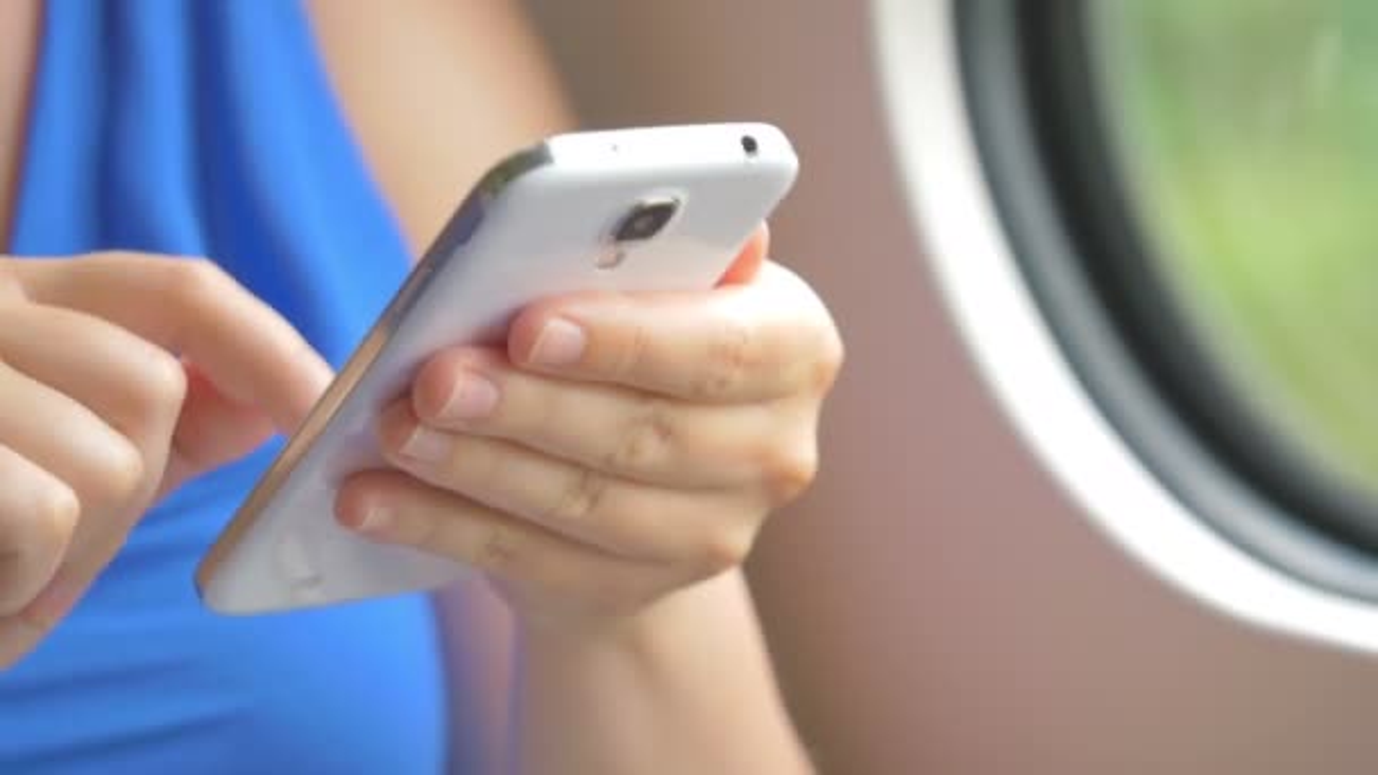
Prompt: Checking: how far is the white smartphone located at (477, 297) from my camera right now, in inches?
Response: Around 20.7 in.

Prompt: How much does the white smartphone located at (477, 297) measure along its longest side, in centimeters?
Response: Around 13.5 cm.

